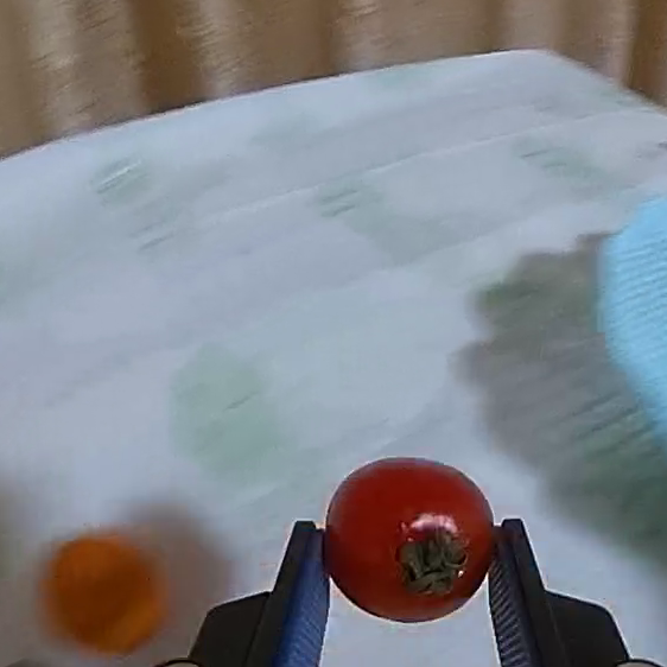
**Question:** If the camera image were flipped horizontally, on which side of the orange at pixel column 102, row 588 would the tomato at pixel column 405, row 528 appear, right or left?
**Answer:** left

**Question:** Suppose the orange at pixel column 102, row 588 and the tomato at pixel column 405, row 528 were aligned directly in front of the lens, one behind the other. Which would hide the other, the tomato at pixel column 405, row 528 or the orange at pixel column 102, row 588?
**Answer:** the tomato

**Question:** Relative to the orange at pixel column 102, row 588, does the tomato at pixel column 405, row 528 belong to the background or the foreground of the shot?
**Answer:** the foreground

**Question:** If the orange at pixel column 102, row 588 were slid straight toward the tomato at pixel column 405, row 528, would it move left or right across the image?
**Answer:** right

